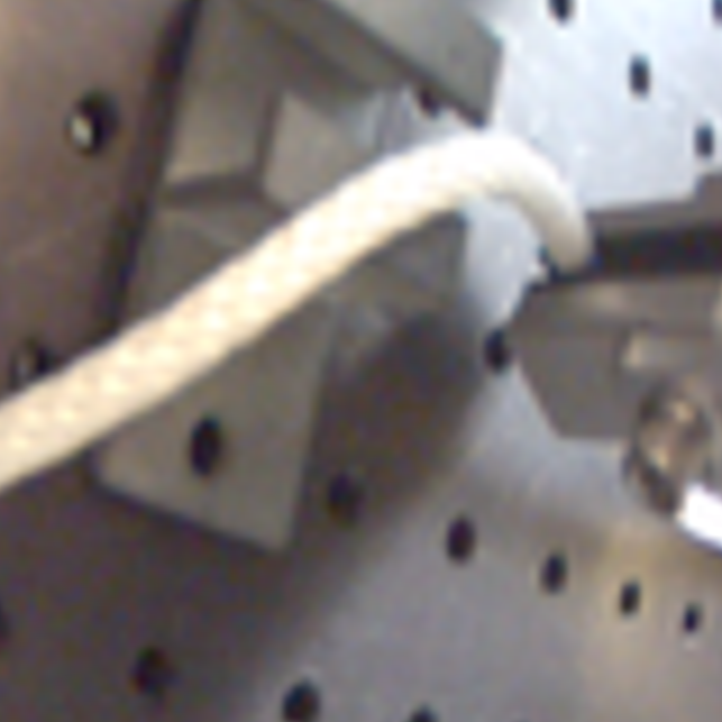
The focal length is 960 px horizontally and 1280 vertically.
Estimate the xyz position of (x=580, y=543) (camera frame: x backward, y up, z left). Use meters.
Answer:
(-0.172, -0.025, -0.040)

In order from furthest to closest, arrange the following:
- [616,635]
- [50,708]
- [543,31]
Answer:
[616,635], [543,31], [50,708]

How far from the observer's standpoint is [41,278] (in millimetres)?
111

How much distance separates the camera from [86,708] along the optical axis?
0.383ft

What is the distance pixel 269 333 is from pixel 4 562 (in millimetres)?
41

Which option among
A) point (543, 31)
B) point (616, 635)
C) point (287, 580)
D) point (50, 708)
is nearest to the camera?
point (50, 708)

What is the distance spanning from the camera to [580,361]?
0.396 ft

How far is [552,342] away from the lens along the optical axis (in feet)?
0.402

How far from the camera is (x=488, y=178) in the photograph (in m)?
0.107

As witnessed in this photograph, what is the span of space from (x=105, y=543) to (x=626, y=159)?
0.110 m

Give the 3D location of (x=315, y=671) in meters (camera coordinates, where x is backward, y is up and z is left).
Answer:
(-0.138, -0.034, 0.007)

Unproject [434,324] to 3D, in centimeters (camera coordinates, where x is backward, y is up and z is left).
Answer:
(-14.8, 0.4, -1.1)

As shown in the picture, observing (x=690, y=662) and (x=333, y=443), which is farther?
(x=690, y=662)

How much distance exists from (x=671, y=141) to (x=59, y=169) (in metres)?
0.123

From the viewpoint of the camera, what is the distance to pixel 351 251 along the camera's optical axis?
0.325 ft

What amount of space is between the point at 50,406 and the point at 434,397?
0.069m

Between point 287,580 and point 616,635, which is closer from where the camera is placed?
point 287,580

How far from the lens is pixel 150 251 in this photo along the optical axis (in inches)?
4.56

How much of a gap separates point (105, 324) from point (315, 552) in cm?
4.0

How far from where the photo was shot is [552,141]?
16.2 cm

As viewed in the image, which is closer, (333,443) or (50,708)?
(50,708)

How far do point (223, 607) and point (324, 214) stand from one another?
0.050 meters

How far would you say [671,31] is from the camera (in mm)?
182
